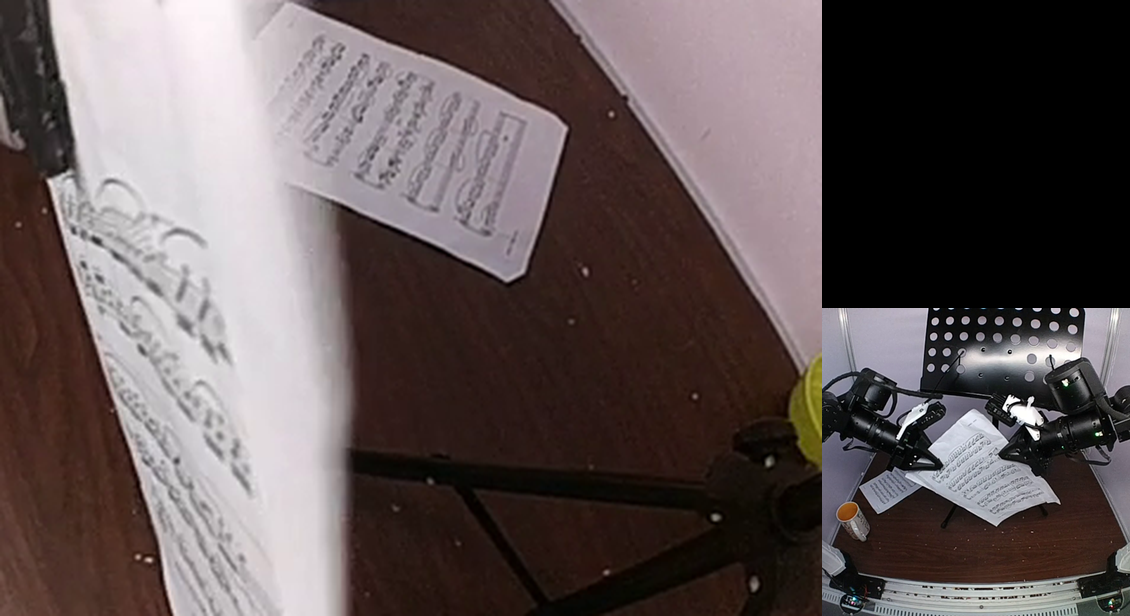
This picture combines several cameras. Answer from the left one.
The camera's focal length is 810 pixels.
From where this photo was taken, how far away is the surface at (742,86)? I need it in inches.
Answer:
about 28.0 in
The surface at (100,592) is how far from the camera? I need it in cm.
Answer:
about 42.8 cm
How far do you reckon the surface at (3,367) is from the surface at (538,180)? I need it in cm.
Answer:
about 46.8 cm
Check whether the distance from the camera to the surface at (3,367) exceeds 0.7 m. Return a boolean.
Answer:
false
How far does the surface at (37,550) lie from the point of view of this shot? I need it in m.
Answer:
about 0.429 m
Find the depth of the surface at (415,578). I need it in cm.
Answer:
about 49.3 cm
